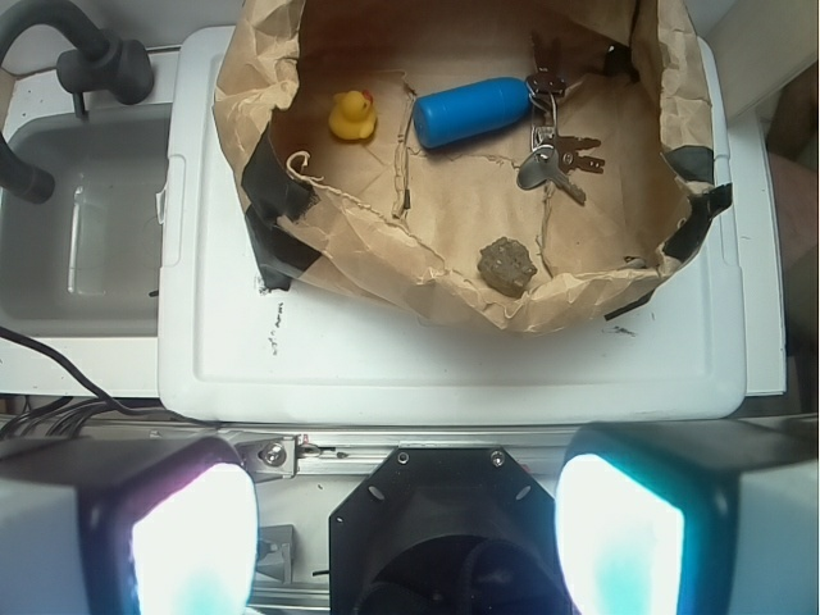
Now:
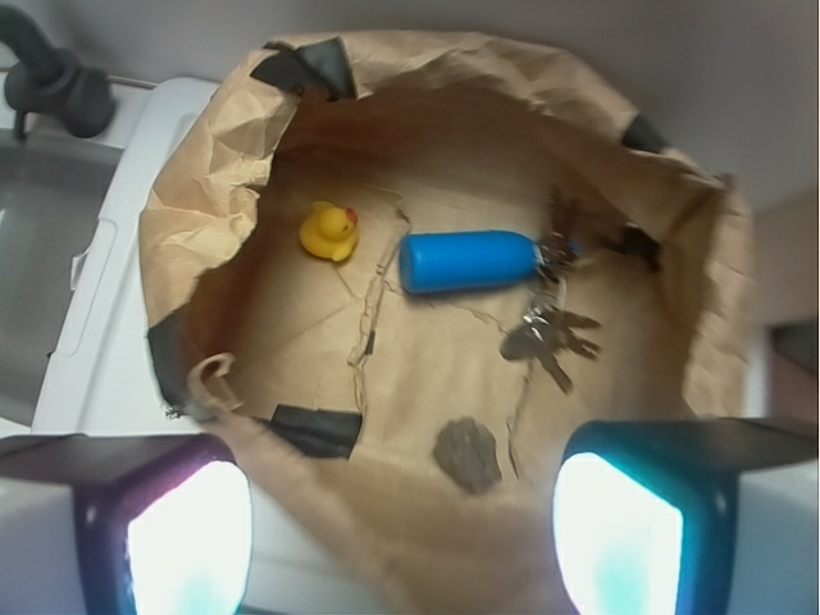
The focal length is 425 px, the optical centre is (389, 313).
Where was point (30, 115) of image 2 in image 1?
[86, 95]
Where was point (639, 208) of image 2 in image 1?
[603, 21]
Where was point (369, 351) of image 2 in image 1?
[407, 206]
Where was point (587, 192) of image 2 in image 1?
[563, 29]
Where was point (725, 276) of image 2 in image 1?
[671, 36]
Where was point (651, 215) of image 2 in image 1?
[614, 24]
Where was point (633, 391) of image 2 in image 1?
[641, 189]
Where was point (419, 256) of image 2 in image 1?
[430, 112]
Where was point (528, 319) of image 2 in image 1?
[535, 150]
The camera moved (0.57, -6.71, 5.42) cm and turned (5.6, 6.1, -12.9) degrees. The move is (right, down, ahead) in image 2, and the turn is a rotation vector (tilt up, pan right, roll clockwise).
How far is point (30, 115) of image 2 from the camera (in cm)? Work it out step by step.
Same point in image 1: (86, 95)
Lens distortion: too large to triangulate
Depth by eye ≈ 26.4 cm
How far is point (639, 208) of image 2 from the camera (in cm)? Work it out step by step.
Same point in image 1: (603, 21)
Lens distortion: too large to triangulate
Depth by eye ≈ 21.4 cm
